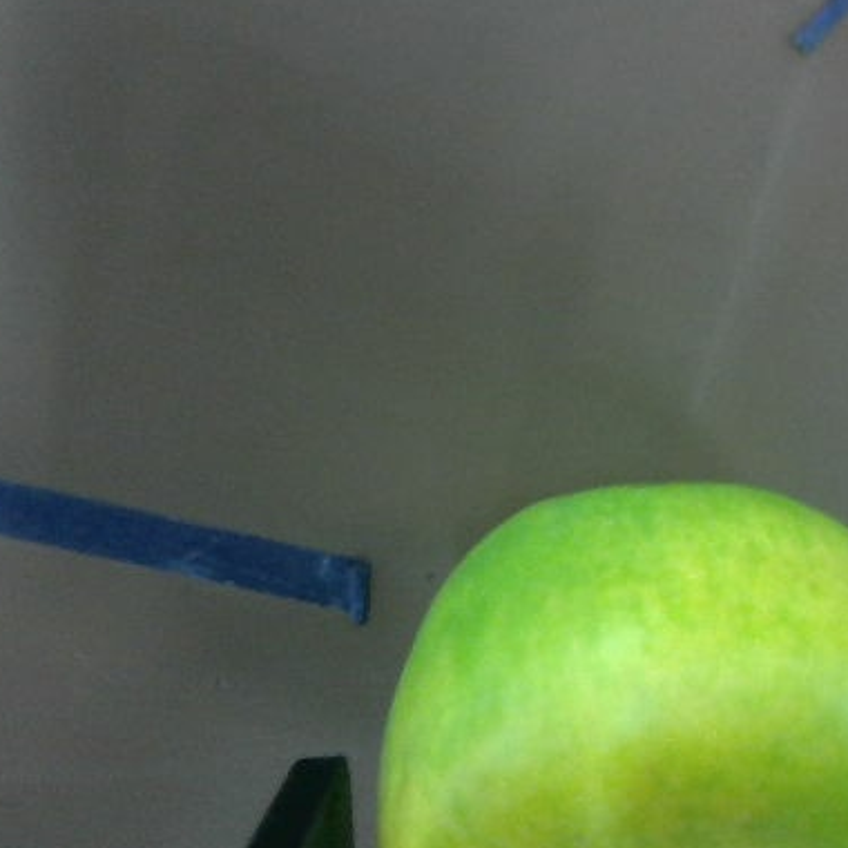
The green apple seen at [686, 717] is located 4.4 centimetres from the end effector's fingertips.
